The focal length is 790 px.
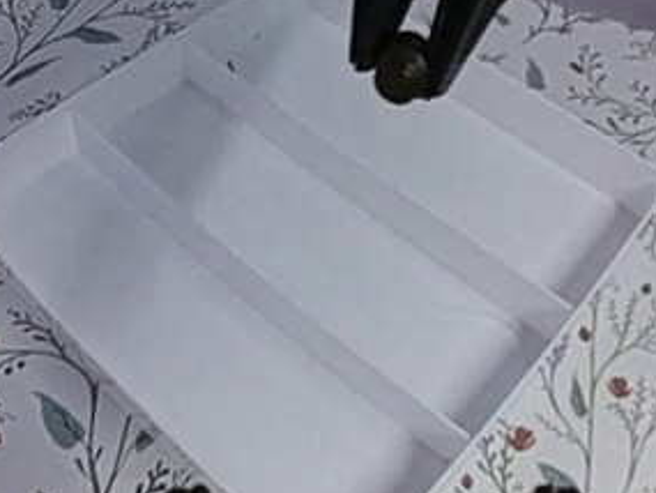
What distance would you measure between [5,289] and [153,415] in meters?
0.11

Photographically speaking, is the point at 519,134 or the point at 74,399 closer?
the point at 74,399

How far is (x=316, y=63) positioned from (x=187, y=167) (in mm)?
110

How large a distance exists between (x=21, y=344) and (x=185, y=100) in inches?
6.72

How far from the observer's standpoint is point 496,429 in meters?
0.34

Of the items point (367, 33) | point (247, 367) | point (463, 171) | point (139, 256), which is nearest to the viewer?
point (367, 33)

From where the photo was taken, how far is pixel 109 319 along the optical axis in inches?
14.06

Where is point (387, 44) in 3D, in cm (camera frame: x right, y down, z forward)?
(1.7, -5.6, 21.4)

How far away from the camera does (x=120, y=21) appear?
484 millimetres

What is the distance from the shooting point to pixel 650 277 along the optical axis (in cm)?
38.8

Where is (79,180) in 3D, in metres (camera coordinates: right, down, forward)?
(-0.132, -0.032, 0.403)

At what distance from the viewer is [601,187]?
0.42 m

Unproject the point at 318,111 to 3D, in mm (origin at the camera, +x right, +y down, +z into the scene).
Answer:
(-5, -77, 442)

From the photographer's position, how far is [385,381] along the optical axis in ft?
1.06

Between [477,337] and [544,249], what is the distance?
0.07 metres

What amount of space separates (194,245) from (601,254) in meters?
0.21

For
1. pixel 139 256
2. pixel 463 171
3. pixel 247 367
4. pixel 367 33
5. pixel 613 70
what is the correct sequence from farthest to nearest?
pixel 613 70 > pixel 463 171 > pixel 139 256 > pixel 247 367 > pixel 367 33

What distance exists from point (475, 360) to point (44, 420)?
19.5cm

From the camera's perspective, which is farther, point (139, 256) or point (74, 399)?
point (139, 256)

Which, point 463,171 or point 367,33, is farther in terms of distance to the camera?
point 463,171

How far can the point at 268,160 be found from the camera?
41.9 cm

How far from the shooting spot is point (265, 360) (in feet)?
1.15

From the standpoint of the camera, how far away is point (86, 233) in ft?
1.26
